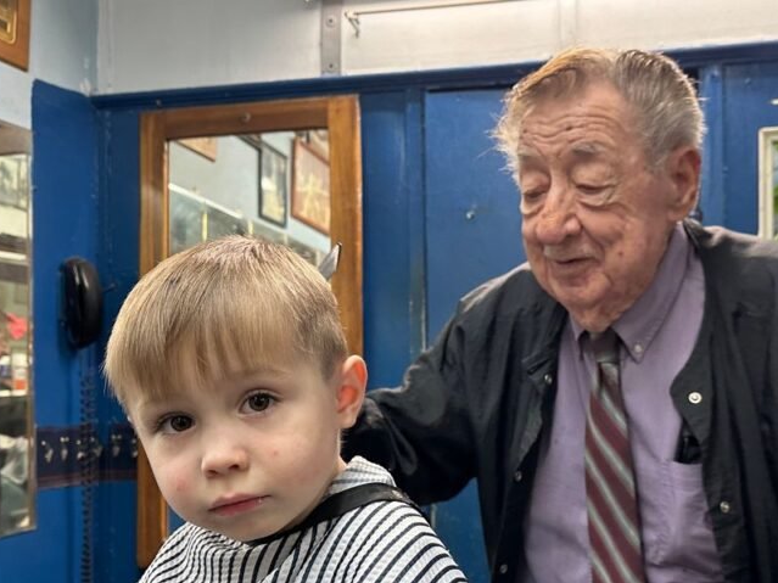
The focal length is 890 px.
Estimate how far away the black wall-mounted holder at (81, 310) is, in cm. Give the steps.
Endpoints: (80, 257), (82, 349)
Physical size ≈ 31.7 cm
Apparent size = sqrt((82 - 80)^2 + (349 - 257)^2) = 92 px
Depth = focal length * physical size / apparent size = 890 * 31.7 / 92 = 306.7 cm
